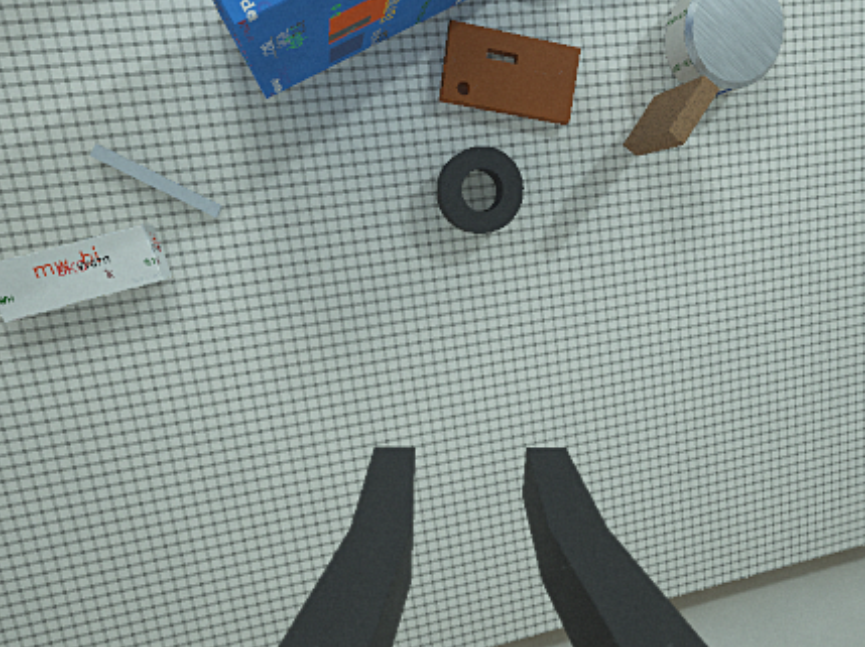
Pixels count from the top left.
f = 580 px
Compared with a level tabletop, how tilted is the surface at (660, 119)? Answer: 90 deg
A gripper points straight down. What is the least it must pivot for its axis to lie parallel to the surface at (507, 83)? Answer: 90 deg
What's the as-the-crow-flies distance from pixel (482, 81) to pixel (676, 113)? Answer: 14 cm
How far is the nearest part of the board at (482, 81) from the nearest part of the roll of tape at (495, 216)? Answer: 3 cm
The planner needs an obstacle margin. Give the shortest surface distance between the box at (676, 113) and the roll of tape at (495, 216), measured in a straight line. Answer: 9 cm
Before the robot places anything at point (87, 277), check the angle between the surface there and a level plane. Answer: 0 deg
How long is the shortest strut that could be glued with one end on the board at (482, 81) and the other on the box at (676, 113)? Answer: 5 cm
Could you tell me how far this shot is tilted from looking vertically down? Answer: 14 deg
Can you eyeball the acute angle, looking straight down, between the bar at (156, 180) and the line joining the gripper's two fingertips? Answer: 26 deg
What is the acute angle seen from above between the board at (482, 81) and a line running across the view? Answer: 7 deg
